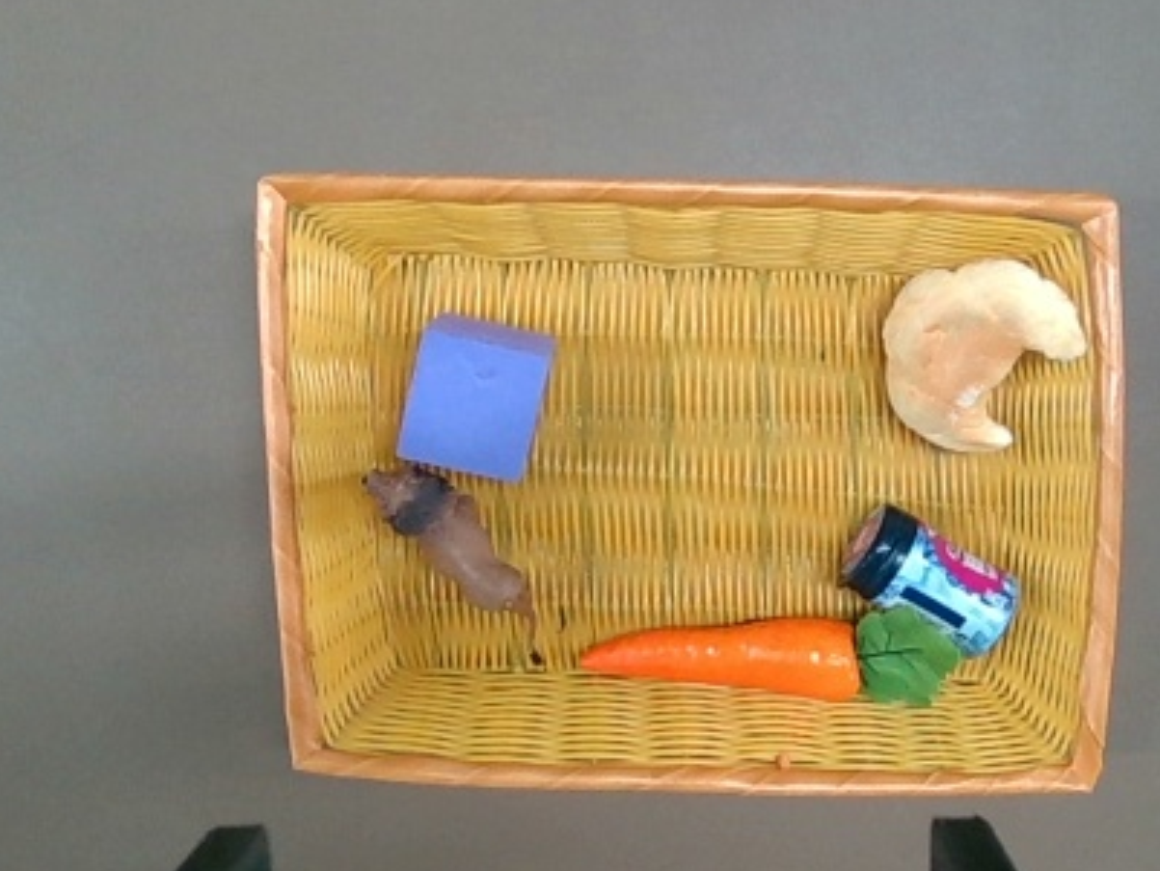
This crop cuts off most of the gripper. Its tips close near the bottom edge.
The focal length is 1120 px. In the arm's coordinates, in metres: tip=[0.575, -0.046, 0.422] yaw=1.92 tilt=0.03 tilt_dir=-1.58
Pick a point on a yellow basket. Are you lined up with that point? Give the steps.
Yellow basket: at (715, 447)
Going straight down, the gripper lands at: (674, 460)
Gap right in the picture ~ 0.021 m
Gap up in the picture ~ 0.006 m
Picture right, in the arm's axes = (cos(yaw), sin(yaw)) = (cos(1.92), sin(1.92)) = (-0.342, 0.940)
Picture up, in the arm's axes = (-sin(yaw), cos(yaw)) = (-0.940, -0.342)
Move = gap right * picture right + gap up * picture up = 0.021 * (-0.342, 0.940) + 0.006 * (-0.940, -0.342) = (-0.013, 0.018) m
Target = tip + move = (0.575, -0.046) + (-0.013, 0.018) = (0.562, -0.028) m
Distance to move = sqrt((-0.013)**2 + 0.018**2) = 0.022 m
Lined up (within 0.02 m)? 0.022 >= 0.02, so no
